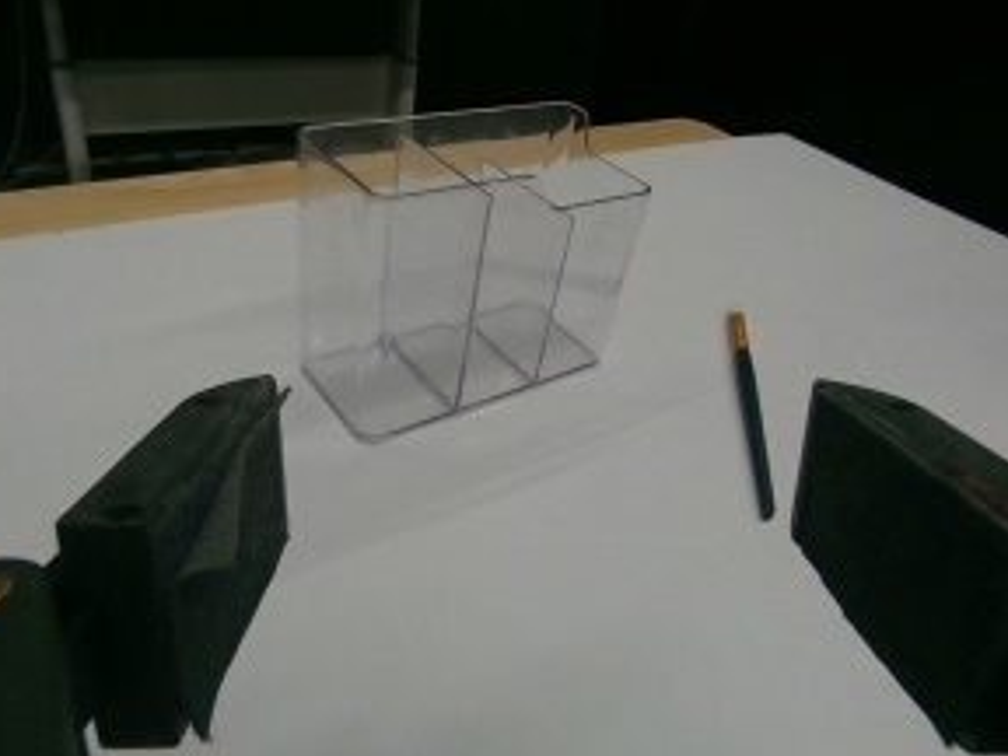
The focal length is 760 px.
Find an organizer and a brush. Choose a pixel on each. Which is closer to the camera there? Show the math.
Organizer: pixel (470, 264), depth ≈ 26.5 cm
Brush: pixel (747, 407), depth ≈ 33.9 cm
Comparison: 26.5 < 33.9
Closer to the camera: organizer
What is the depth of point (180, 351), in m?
0.320
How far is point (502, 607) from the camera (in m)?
0.238
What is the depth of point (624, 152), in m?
0.644
